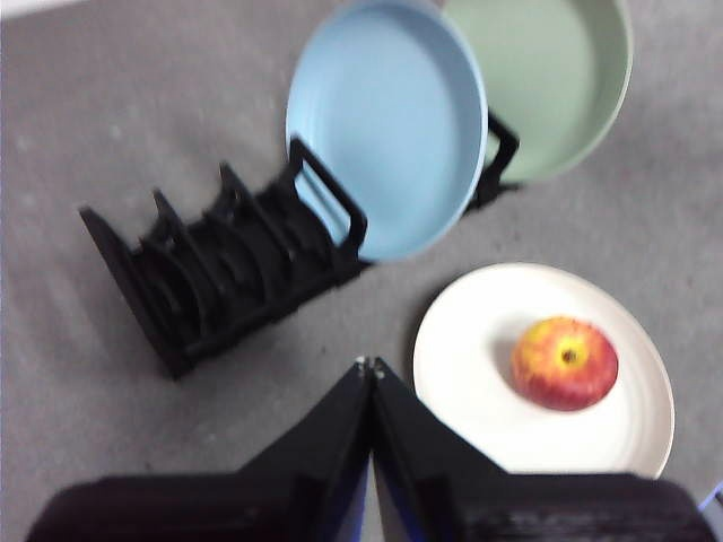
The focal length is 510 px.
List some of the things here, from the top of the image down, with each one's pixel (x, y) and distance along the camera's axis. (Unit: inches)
- light green plate: [557, 72]; 17.9 in
- light blue plate: [388, 95]; 16.4 in
- black dish rack: [194, 289]; 15.8 in
- white plate: [464, 341]; 16.6 in
- red apple: [559, 363]; 14.2 in

